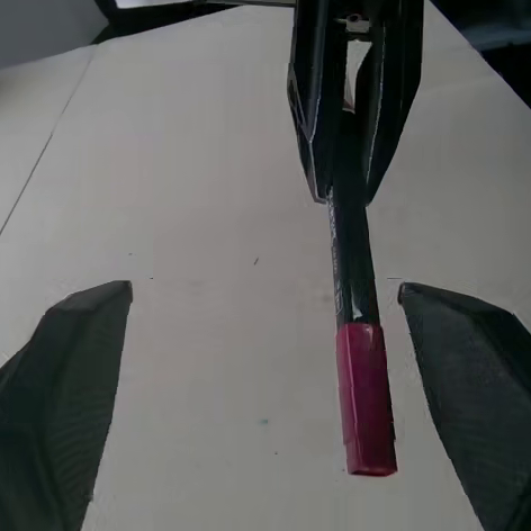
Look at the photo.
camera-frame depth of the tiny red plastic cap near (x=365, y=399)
9.6 cm.
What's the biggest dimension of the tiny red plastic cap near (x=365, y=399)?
3.3 cm.
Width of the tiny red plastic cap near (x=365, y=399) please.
1.1 cm.
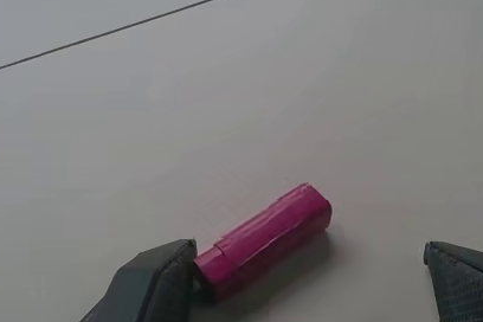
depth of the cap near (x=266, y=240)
9.7 cm.
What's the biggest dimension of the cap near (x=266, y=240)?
3.2 cm.
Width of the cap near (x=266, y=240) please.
1.1 cm.
